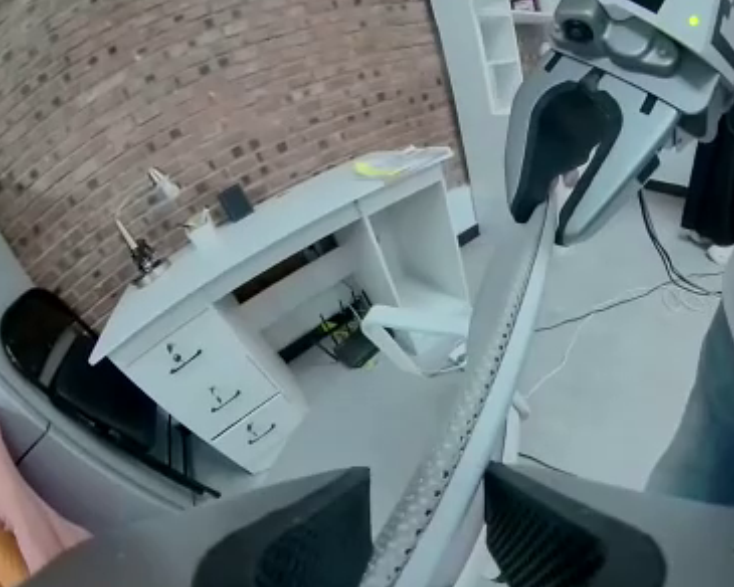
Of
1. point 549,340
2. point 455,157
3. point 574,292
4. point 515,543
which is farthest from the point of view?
point 455,157

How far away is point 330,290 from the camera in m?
1.513

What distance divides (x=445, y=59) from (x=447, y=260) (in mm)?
1093

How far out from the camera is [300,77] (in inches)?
46.48

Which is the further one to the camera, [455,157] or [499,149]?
[455,157]

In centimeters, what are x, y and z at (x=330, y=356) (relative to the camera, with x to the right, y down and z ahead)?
(-18.2, 31.1, 149.2)

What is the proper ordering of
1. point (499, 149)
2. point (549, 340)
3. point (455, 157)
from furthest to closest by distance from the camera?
point (455, 157) → point (499, 149) → point (549, 340)

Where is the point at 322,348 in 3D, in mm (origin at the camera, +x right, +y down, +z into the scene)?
(-226, 277, 1528)

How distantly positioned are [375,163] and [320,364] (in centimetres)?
96.2

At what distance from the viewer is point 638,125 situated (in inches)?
4.19

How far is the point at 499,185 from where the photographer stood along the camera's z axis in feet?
4.990

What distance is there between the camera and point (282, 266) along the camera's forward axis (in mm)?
1412

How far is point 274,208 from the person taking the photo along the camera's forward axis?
1105mm

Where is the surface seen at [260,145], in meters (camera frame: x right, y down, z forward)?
(-0.460, -0.619, 1.222)

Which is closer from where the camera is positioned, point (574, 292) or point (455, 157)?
point (574, 292)

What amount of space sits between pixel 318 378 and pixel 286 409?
0.359 m

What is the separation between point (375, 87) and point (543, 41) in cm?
126.9

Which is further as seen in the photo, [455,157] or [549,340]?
[455,157]

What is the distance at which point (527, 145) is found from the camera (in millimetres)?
164

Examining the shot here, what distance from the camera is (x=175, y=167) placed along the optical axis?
110.2 centimetres

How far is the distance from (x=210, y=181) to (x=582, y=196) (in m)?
1.351

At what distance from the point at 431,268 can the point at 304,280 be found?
591mm

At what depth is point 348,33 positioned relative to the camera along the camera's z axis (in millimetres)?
1173
